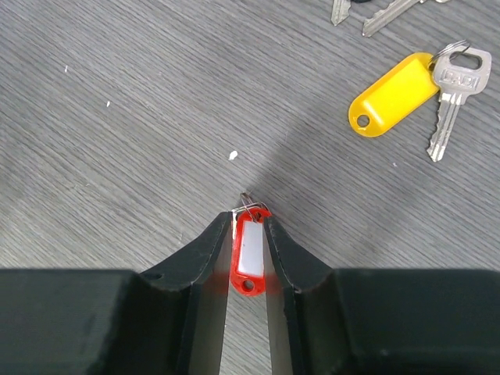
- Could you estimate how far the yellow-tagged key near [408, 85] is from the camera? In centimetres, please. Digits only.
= 14.2
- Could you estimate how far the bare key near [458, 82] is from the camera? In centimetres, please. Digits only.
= 13.8
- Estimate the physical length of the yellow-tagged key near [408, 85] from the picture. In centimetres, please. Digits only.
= 4.3
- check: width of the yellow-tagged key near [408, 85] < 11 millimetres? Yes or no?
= no
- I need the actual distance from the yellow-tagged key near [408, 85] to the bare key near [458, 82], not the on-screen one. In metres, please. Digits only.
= 0.021
